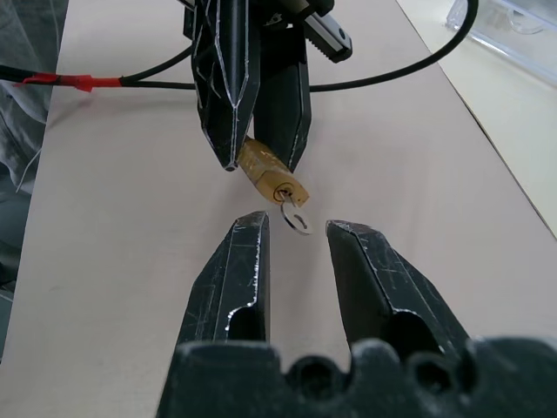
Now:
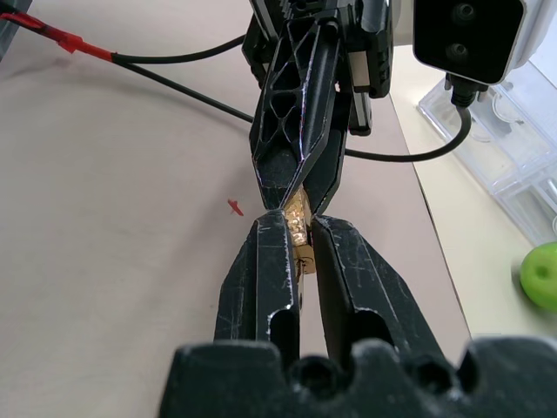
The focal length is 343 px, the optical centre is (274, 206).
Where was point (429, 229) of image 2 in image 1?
[484, 148]
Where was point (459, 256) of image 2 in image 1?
[528, 167]
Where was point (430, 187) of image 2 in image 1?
[477, 104]
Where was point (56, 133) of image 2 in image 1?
[92, 162]
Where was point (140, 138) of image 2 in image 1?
[162, 145]
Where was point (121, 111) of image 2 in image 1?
[141, 127]
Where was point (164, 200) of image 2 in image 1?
[193, 192]
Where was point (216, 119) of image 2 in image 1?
hidden
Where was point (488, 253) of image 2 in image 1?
out of view
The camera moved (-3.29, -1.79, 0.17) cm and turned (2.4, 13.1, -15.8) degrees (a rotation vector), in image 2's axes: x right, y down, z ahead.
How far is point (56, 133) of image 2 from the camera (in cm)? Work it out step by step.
Same point in image 1: (92, 162)
Lens distortion: small
With the camera's turn undone = (92, 162) rotated by (-2.4, -13.1, 15.8) degrees = (0, 103)
Parallax in x = 0 - 56 = -56 px
Pixels from centre = 0 - 274 = -274 px
Depth = (focal length × move right - pixels from centre × move ahead) / parallax = (343 × (-3.29) - (-274) × 0.17) / (-56) = (-1128.47 - (-46.58)) / (-56) = -1081.89 / (-56) = 19.3 cm
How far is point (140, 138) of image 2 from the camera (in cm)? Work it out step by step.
Same point in image 1: (162, 145)
Lens distortion: small
With the camera's turn undone = (162, 145) rotated by (-2.4, -13.1, 15.8) degrees = (91, 112)
Parallax in x = 91 - 140 = -49 px
Pixels from centre = 91 - 274 = -183 px
Depth = (focal length × move right - pixels from centre × move ahead) / parallax = (343 × (-3.29) - (-183) × 0.17) / (-49) = (-1128.47 - (-31.11)) / (-49) = -1097.36 / (-49) = 22.4 cm
